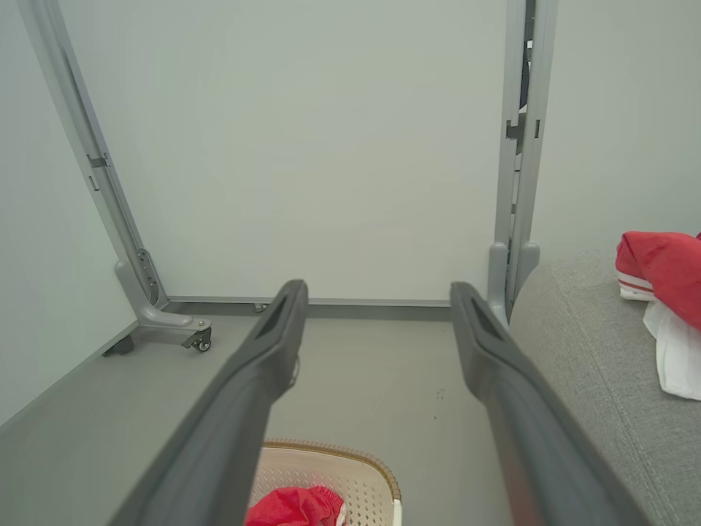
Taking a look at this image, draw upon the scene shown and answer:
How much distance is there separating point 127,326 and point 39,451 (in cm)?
31.8

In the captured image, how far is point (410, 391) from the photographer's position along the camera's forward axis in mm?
746

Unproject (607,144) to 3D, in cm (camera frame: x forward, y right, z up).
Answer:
(67.0, 50.4, 23.2)

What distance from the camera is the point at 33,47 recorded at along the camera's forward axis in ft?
2.353

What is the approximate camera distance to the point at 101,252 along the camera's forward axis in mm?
878

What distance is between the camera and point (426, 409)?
699mm

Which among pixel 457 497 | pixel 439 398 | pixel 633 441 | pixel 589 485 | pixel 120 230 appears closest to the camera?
pixel 589 485

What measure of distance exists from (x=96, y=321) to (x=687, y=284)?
107.5 centimetres

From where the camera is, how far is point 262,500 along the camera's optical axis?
49.2cm

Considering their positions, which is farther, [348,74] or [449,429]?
[348,74]

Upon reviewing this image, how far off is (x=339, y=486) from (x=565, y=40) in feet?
2.728

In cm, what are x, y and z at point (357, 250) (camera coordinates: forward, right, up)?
(89.8, 1.8, 3.0)

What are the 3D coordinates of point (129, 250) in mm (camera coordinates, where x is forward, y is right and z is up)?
(978, -594, 34)

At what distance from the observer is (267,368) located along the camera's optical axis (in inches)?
3.22

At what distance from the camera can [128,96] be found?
850 mm

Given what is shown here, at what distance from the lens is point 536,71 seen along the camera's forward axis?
0.652m

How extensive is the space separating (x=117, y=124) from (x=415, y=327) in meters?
0.902

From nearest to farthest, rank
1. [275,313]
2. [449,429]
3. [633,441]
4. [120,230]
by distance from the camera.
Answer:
1. [275,313]
2. [633,441]
3. [449,429]
4. [120,230]

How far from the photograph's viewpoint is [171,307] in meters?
1.129

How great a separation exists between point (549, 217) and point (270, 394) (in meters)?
0.821

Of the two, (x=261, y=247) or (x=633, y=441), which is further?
(x=261, y=247)

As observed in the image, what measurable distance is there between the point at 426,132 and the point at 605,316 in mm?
514
